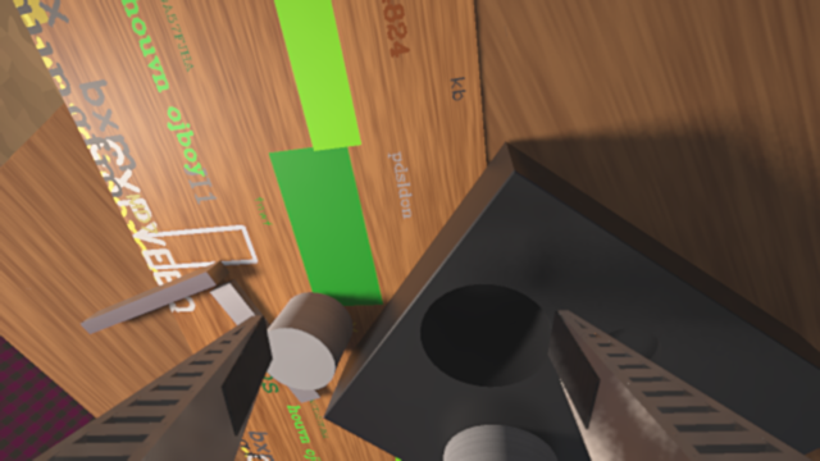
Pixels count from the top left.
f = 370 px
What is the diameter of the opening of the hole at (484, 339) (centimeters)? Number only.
5

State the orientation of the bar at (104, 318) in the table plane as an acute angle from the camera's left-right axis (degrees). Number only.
26

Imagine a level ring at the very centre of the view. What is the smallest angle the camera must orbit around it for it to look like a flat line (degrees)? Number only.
63

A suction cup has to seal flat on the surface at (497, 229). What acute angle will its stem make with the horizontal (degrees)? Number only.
90

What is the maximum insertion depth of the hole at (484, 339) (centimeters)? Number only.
4

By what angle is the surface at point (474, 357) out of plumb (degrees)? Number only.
0

